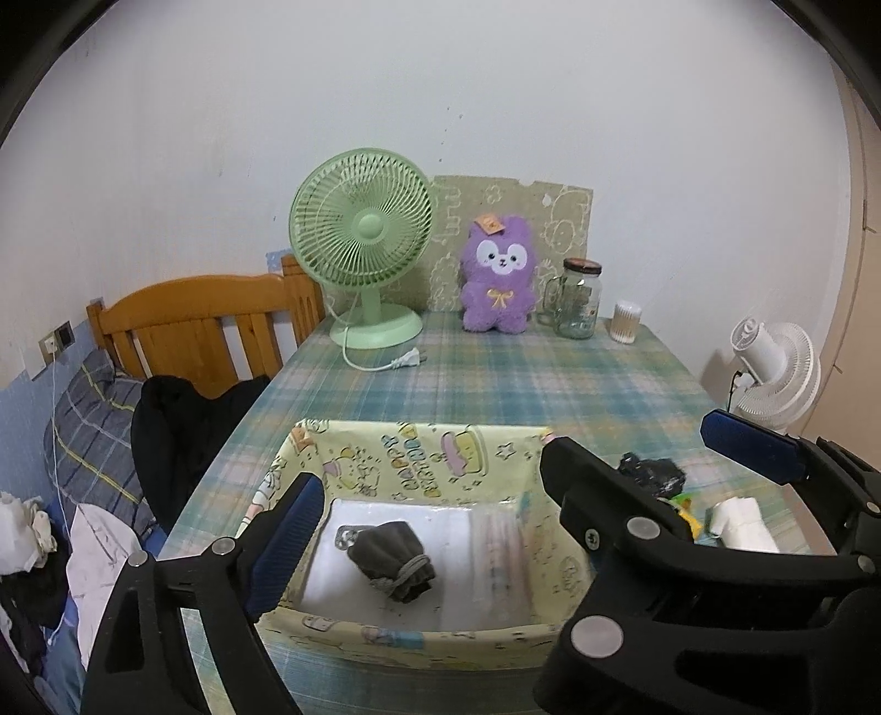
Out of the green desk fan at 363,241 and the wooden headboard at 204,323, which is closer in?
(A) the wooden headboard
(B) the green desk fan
(B) the green desk fan
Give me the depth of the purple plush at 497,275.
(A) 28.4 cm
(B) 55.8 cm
(B) 55.8 cm
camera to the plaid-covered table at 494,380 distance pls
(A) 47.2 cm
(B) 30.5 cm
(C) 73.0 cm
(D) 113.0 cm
(A) 47.2 cm
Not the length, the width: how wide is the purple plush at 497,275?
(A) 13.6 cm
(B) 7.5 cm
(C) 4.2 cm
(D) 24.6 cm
(A) 13.6 cm
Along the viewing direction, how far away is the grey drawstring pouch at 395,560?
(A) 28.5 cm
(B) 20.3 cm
(B) 20.3 cm
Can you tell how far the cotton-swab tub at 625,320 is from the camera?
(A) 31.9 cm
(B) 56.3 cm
(B) 56.3 cm
